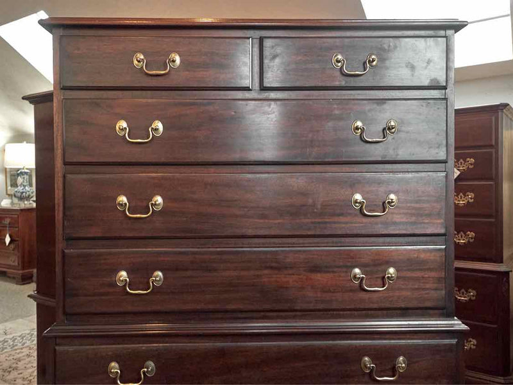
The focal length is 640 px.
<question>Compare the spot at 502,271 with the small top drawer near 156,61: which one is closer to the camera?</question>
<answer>the small top drawer near 156,61</answer>
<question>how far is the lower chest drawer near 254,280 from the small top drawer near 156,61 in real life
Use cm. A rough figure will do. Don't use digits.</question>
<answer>fifty-three centimetres</answer>
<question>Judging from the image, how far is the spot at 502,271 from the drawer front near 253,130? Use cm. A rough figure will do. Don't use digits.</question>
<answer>one hundred twelve centimetres</answer>
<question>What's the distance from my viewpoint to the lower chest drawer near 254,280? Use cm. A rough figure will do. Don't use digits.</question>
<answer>one hundred forty-two centimetres</answer>
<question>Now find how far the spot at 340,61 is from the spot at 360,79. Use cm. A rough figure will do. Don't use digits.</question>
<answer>six centimetres</answer>
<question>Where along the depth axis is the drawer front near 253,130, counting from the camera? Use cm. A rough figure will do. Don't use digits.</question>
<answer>one hundred forty-two centimetres</answer>
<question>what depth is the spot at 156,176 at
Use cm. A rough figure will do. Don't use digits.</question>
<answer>one hundred forty-one centimetres</answer>
